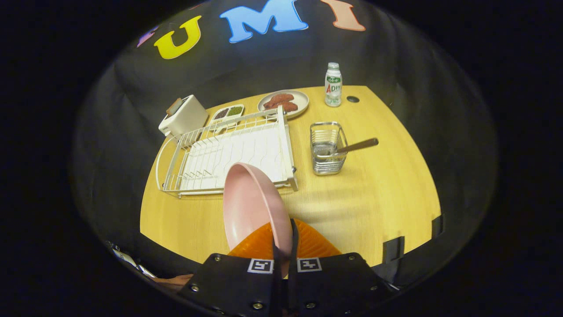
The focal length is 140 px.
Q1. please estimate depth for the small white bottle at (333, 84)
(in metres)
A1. ~0.398 meters

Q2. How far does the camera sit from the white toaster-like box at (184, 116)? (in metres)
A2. ~0.447 meters

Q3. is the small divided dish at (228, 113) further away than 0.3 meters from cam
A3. Yes

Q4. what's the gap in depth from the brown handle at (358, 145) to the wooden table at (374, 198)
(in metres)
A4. ~0.061 meters

